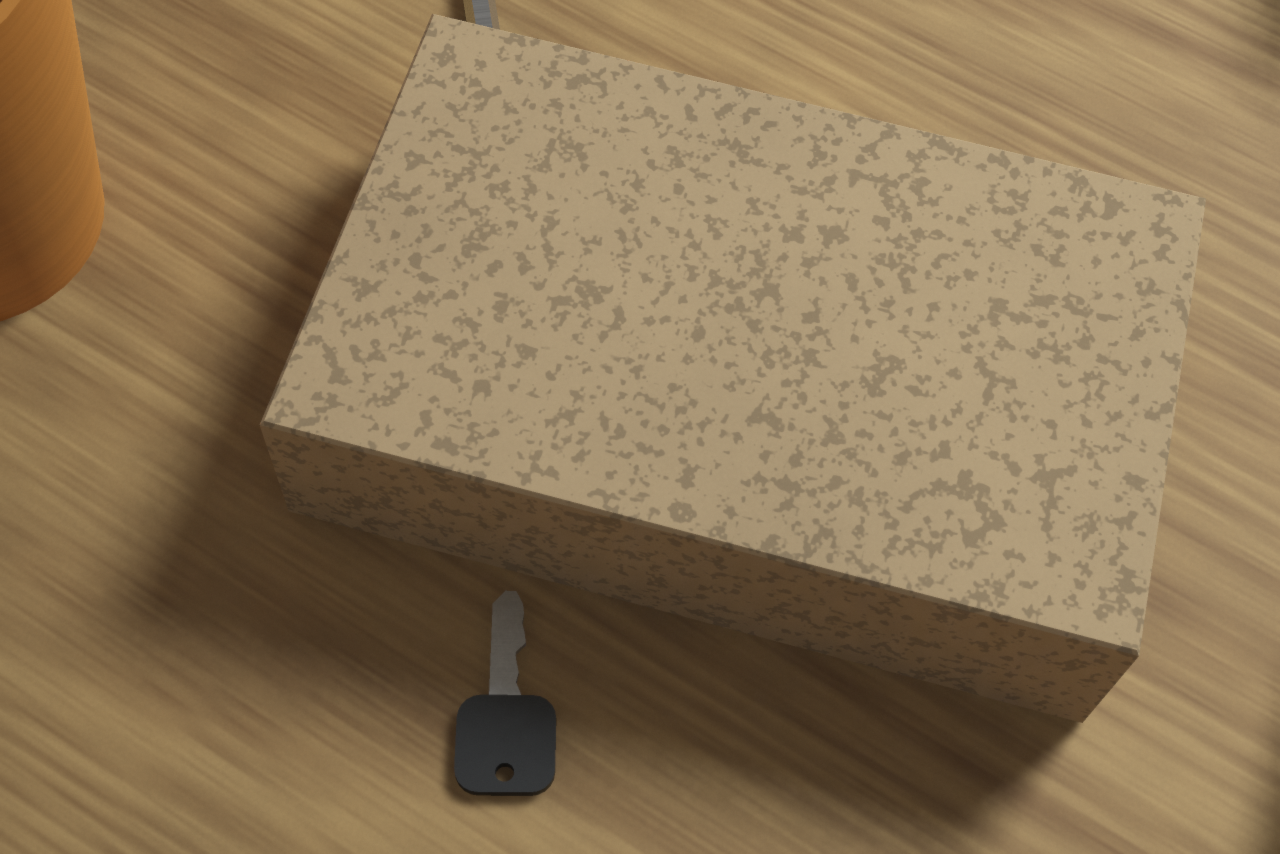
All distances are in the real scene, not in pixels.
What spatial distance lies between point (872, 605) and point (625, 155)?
11.3 cm

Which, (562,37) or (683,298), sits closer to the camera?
(683,298)

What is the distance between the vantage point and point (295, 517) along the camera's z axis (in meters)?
0.394

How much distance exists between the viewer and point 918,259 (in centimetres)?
37.9

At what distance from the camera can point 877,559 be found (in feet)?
1.138

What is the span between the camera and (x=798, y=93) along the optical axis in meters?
0.453

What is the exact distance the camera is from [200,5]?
459mm

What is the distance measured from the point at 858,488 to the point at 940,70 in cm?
15.2

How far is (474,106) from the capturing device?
1.291 ft

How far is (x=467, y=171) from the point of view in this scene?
0.385 meters

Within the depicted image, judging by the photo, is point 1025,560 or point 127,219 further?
point 127,219

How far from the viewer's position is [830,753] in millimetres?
374

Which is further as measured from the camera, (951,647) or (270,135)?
(270,135)

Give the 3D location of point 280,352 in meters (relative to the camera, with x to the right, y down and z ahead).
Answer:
(-0.084, -0.017, 0.413)

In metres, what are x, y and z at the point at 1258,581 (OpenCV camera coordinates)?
(0.139, 0.035, 0.395)

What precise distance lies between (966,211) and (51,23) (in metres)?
0.194

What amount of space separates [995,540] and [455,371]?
114mm
